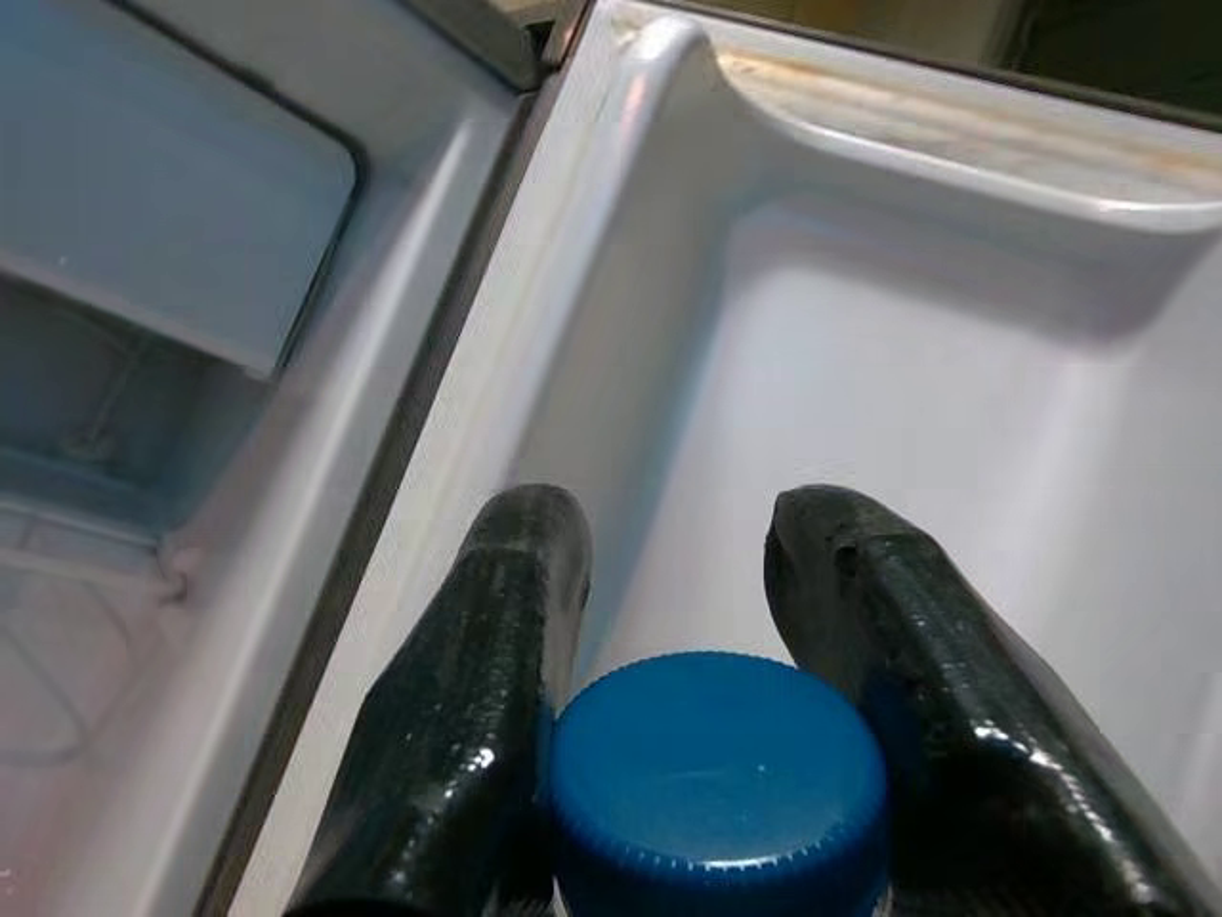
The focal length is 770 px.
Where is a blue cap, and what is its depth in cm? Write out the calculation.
Position in the image: (718, 780)
Edge pixels: (550, 784), (886, 784)
Size in pixels = 886 - 550 = 336 px
True size ≈ 2.6 cm
Depth = focal length × true size / size in pixels = 770 × 2.6 / 336 = 6.0 cm
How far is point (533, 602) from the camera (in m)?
0.068
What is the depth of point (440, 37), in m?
0.268
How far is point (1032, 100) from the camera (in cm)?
20.7
